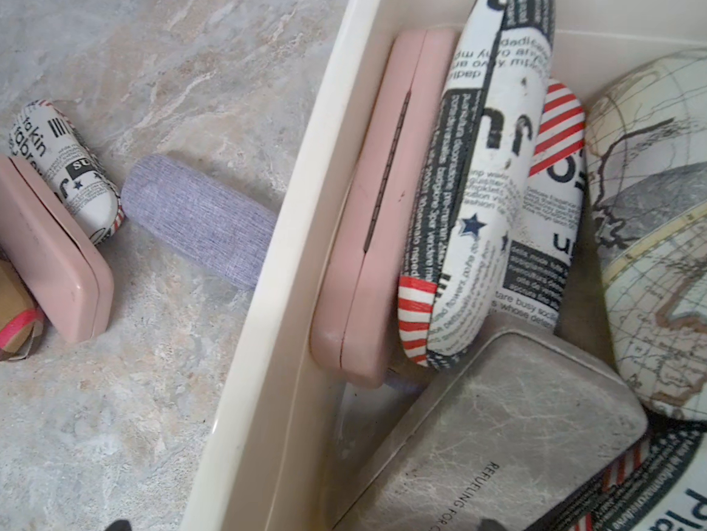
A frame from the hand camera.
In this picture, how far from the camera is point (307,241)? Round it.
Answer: 6 in
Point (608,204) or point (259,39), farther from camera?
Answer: point (259,39)
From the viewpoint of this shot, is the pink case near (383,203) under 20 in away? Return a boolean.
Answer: true
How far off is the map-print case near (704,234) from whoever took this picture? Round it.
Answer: 7 in
